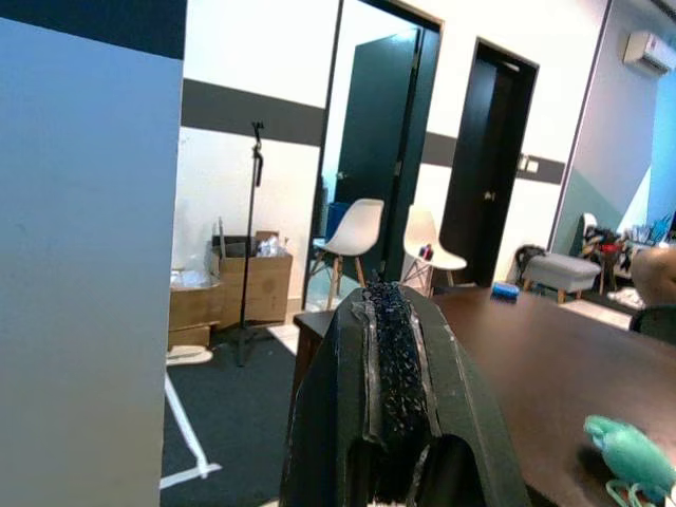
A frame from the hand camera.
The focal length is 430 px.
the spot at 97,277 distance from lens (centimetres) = 37.9
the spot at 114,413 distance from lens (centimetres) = 41.7
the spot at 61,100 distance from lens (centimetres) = 33.0
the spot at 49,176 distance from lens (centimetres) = 33.8
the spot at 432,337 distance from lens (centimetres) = 7.8
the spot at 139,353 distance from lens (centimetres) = 41.9
